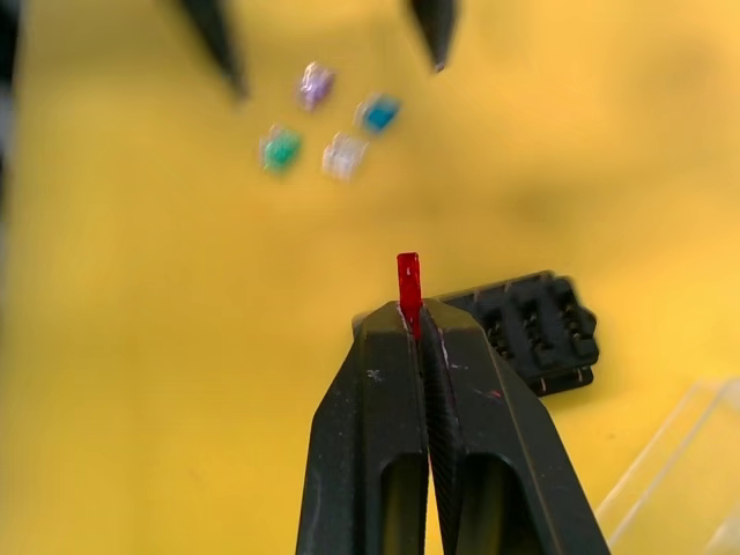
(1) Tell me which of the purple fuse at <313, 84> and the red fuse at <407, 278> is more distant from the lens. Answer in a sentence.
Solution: Comparing how far the purple fuse at <313, 84> and the red fuse at <407, 278> are from the camera, the farther is the purple fuse.
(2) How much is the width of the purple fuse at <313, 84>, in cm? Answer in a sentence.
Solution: The purple fuse at <313, 84> is approximately 1.7 centimeters in width.
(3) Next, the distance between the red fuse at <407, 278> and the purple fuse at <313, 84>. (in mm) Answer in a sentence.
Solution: A straight line from the red fuse at <407, 278> to the purple fuse at <313, 84> would be 190 millimeters long.
